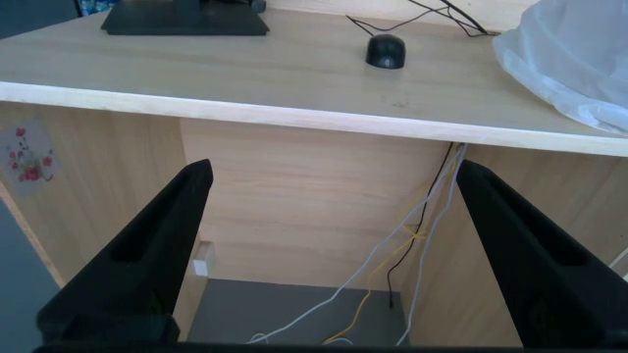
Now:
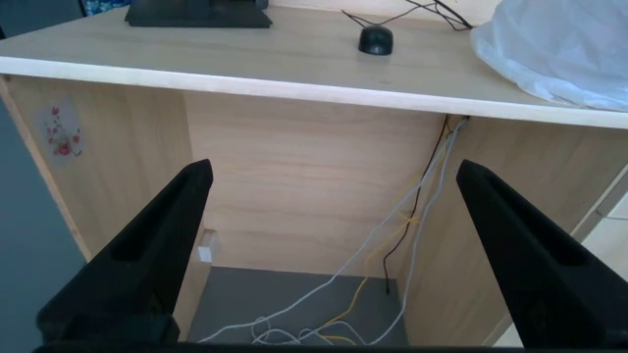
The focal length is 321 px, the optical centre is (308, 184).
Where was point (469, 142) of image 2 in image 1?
[482, 156]
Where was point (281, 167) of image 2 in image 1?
[280, 178]
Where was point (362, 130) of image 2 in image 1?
[367, 141]
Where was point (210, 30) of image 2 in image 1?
[200, 39]
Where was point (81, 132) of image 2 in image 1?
[54, 154]
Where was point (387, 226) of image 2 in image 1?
[391, 239]
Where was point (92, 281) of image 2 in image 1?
on the gripper
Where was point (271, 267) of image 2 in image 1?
[270, 279]
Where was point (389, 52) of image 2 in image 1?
[400, 65]
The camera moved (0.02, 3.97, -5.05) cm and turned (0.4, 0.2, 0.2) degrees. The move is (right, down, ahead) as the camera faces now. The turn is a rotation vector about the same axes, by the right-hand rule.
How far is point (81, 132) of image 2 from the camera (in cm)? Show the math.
In image 1: (54, 154)
Lens distortion: small
Corrected for the turn = (54, 154) rotated by (-0.4, -0.2, -0.2) degrees = (52, 157)
Parallax in x = 52 - 81 = -29 px
Pixels from centre = 52 - 308 = -256 px
Depth = (focal length * move right - pixels from centre * move ahead) / parallax = (321 * 0.02 - (-256) * (-5.05)) / (-29) = (6.42 - 1292.8) / (-29) = -1286.38 / (-29) = 44.4 cm
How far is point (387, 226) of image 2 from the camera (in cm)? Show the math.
In image 1: (391, 239)
Lens distortion: small
Corrected for the turn = (391, 239) rotated by (-0.4, -0.2, -0.2) degrees = (390, 241)
Parallax in y = 241 - 226 = 15 px
Pixels from centre = 241 - 184 = 57 px
Depth = (focal length * move down - pixels from centre * move ahead) / parallax = (321 * 3.97 - 57 * (-5.05)) / 15 = (1274.37 - (-287.85)) / 15 = 1562.22 / 15 = 104.1 cm
